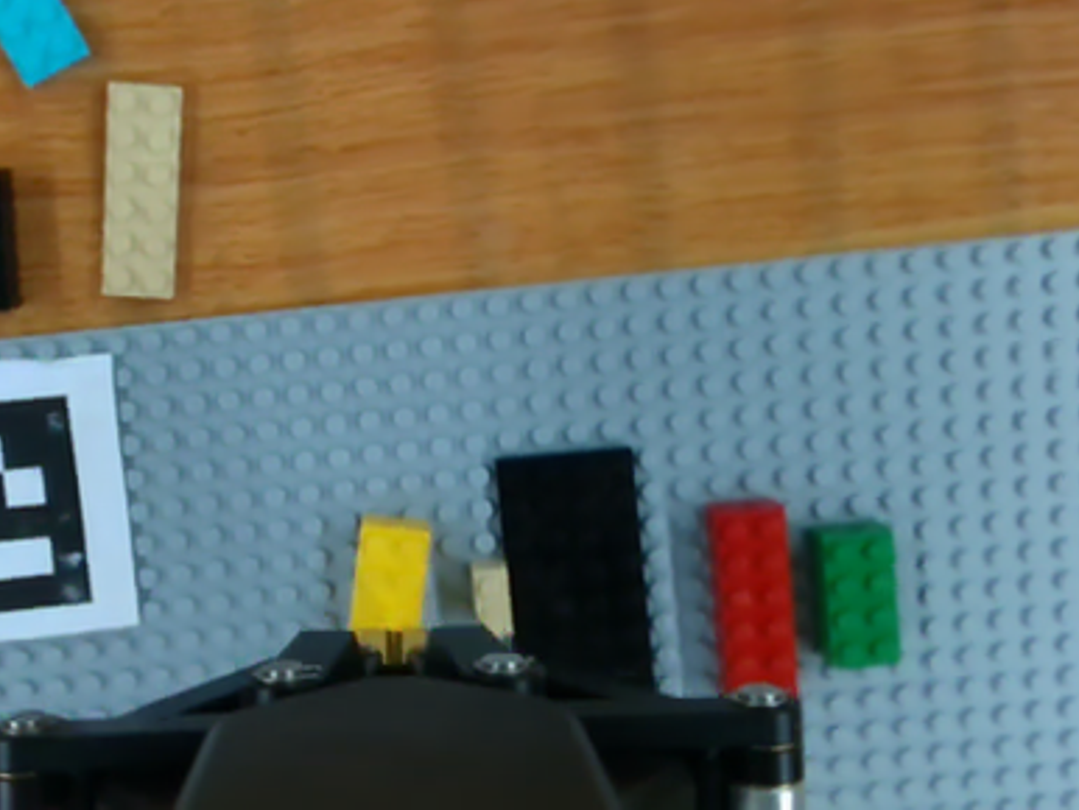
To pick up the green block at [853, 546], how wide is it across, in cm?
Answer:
1.8 centimeters.
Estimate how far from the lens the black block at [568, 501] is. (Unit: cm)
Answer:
29.2 centimeters.
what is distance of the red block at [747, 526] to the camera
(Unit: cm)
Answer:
28.8 centimeters.
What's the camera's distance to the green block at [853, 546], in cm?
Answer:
29.0 centimeters.
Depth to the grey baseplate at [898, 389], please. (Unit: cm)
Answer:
29.5 centimeters.
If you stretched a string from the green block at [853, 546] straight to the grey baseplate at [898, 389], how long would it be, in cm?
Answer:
3.8 centimeters.
